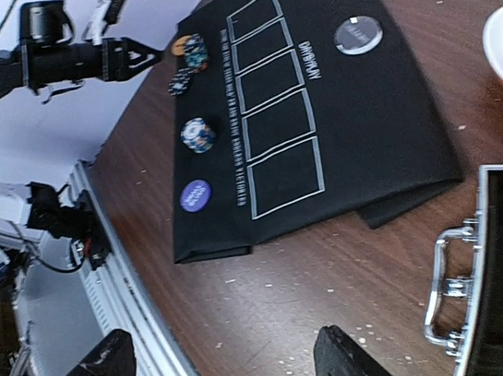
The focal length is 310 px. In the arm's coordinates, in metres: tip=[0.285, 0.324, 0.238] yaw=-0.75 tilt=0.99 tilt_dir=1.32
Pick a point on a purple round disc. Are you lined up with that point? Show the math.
Purple round disc: at (195, 194)
Spot straight below the gripper: (363, 310)
Gap right in the picture ≈ -0.204 m
Gap up in the picture ≈ 0.166 m
Picture right, in the arm's axes = (cos(yaw), sin(yaw)) = (cos(-0.75), sin(-0.75)) = (0.732, -0.682)
Picture up, in the arm's axes = (-sin(yaw), cos(yaw)) = (0.682, 0.732)
Move = gap right * picture right + gap up * picture up = -0.204 * (0.732, -0.682) + 0.166 * (0.682, 0.732) = (-0.036, 0.261) m
New position = tip + move = (0.285, 0.324) + (-0.036, 0.261) = (0.249, 0.585) m
Distance to move = sqrt((-0.036)^2 + 0.261^2) = 0.263 m
Lined up (within 0.02 m)? 0.263 >= 0.02, so no
